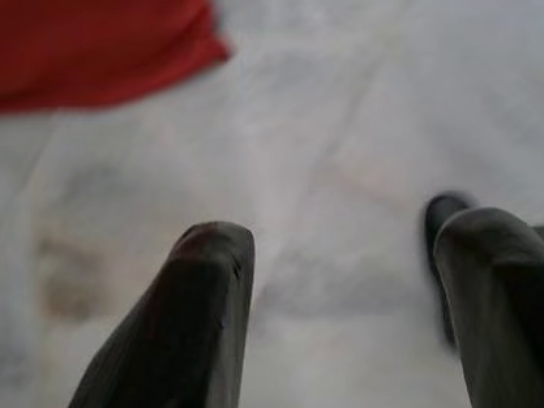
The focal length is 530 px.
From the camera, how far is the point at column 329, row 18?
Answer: 24.3 in
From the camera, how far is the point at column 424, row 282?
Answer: 24.8 in
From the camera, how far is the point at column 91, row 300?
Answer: 26.8 in
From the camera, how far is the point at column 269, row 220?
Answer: 25.4 in
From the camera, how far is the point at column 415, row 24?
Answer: 23.7 in
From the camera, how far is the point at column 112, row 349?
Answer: 2.5 in
